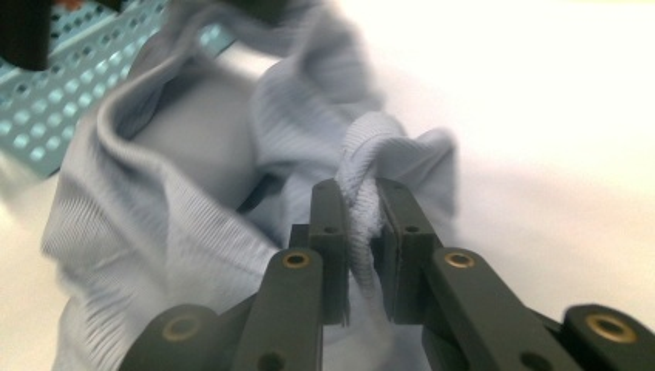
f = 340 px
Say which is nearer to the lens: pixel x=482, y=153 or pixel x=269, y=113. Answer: Pixel x=269, y=113
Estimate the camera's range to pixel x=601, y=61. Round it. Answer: Approximately 23 cm
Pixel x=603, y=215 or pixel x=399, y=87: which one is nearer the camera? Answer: Pixel x=603, y=215
